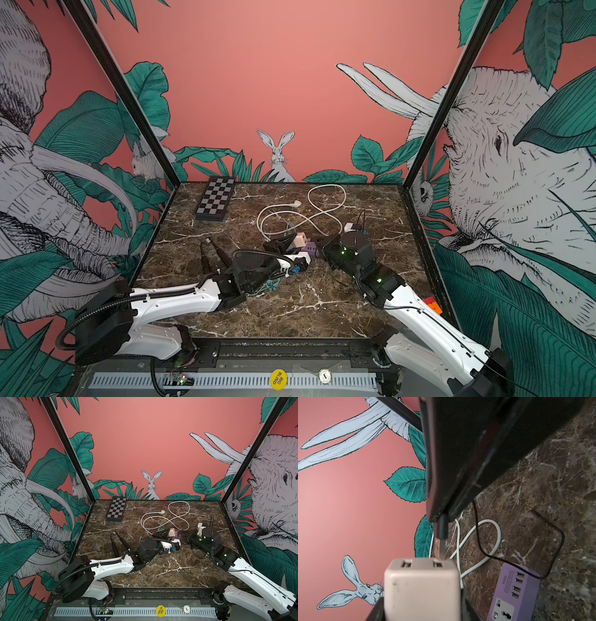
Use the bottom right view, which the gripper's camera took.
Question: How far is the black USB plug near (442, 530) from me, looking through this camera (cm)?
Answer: Roughly 9.4 cm.

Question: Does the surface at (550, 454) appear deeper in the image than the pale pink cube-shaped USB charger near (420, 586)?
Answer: Yes.

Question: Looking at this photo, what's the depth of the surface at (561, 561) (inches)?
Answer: Roughly 10.6 in.

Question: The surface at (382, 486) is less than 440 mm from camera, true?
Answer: No.

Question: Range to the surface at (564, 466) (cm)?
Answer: Roughly 34.0 cm.

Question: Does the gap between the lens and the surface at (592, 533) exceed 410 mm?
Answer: No.

